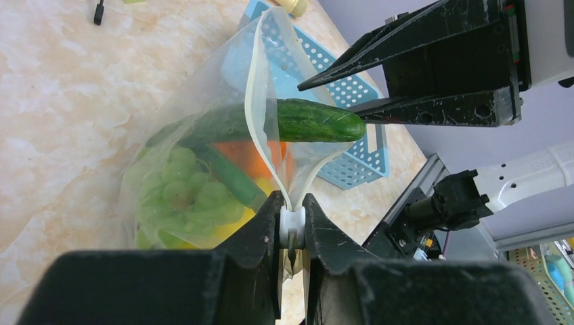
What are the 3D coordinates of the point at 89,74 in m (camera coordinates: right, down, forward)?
(-0.230, -0.100, 0.330)

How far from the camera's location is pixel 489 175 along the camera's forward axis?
0.467 m

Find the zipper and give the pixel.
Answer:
(256, 102)

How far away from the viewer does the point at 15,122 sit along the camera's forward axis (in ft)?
0.880

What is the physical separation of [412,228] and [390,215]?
0.051 m

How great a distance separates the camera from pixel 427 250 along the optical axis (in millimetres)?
587

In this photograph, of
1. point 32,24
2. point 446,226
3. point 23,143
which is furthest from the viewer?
point 446,226

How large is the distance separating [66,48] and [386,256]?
407mm

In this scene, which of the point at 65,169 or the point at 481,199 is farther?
the point at 481,199

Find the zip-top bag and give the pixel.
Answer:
(169,142)

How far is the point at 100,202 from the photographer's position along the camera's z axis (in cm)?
28.1

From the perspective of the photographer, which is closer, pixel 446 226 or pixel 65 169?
pixel 65 169

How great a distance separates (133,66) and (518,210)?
0.899 metres

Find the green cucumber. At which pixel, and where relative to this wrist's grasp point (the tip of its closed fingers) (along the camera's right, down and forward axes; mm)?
(314, 120), offset (13, -43, 19)

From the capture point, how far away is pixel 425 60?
0.195 m

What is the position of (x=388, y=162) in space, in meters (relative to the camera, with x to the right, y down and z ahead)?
(0.157, 0.000, 0.477)

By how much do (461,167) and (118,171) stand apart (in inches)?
32.28

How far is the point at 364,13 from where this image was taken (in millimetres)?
804

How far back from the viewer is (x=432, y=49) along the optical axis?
0.188 meters

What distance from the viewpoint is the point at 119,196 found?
0.957 ft
